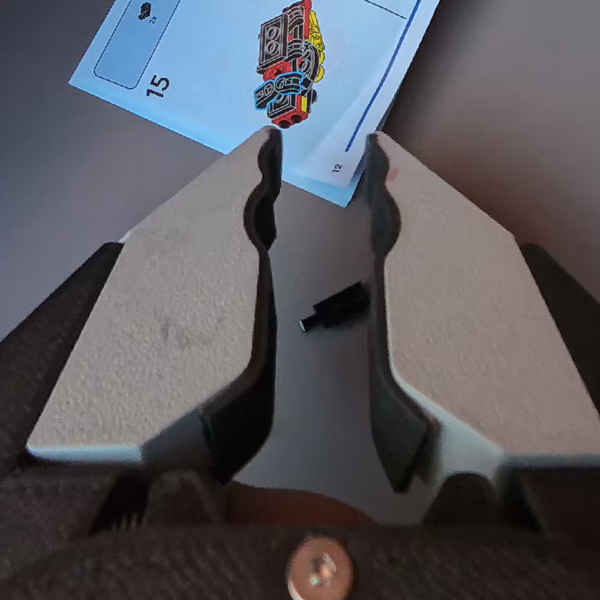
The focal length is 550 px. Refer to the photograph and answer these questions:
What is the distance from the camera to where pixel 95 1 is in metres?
0.184

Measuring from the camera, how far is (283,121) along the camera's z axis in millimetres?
174

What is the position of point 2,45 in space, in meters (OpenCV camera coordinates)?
(-0.101, -0.089, 0.181)

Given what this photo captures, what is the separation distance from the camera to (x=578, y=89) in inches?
7.29

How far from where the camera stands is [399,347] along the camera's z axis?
0.258 ft

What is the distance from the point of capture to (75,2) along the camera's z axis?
0.184 meters

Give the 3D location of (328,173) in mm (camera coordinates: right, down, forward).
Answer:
(10, -42, 171)

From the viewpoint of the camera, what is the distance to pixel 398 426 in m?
0.077

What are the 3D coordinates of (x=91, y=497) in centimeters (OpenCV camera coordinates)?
(-2.2, 2.0, 6.6)

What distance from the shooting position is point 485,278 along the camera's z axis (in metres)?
0.087

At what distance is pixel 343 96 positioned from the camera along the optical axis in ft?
0.566

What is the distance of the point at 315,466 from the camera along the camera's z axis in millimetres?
167
